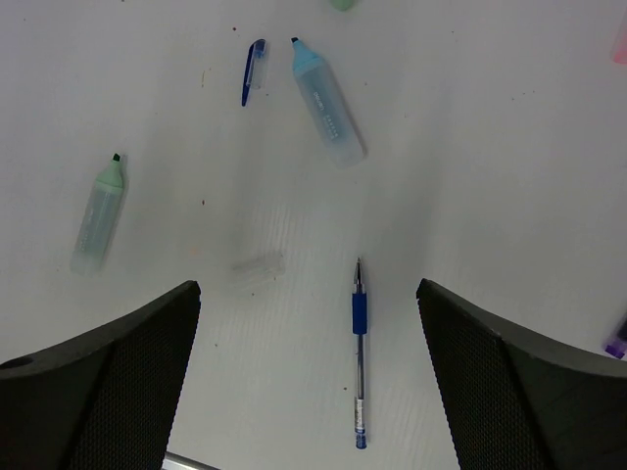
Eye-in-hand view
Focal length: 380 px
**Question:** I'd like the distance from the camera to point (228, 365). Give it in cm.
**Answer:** It's roughly 29.9 cm from the lens.

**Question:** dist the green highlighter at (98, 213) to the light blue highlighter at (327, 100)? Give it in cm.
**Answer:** I get 20.6 cm.

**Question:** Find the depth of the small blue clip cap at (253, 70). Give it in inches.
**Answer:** Approximately 11.5 in.

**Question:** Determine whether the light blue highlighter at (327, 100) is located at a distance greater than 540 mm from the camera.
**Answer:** Nope

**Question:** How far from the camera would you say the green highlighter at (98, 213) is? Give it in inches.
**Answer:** I'd estimate 12.3 in.

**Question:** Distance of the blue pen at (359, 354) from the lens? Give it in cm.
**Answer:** It's roughly 27.8 cm from the lens.

